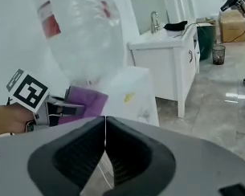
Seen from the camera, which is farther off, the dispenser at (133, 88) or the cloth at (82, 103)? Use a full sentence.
Measured from the camera, the farther of the dispenser at (133, 88) and the cloth at (82, 103) is the dispenser.
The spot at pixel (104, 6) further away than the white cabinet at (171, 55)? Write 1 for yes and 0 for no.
0
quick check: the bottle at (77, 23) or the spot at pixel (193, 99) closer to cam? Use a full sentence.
Between the spot at pixel (193, 99) and the bottle at (77, 23), the nearer to the camera turns out to be the bottle at (77, 23).
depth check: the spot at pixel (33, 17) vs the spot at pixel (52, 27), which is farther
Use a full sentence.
As for the spot at pixel (33, 17) and the spot at pixel (52, 27), the farther away is the spot at pixel (33, 17).
